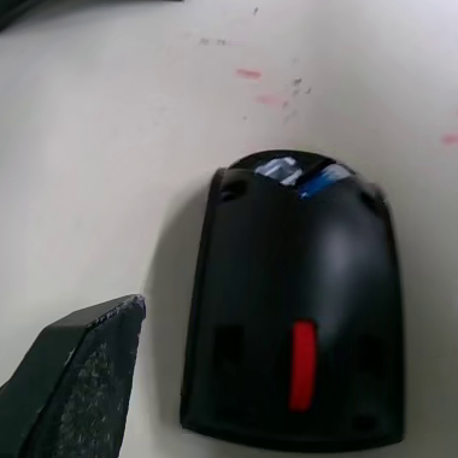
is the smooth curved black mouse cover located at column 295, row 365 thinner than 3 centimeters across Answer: No.
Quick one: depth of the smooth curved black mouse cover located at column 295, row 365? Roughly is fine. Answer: The camera is 11 centimeters from the smooth curved black mouse cover located at column 295, row 365.
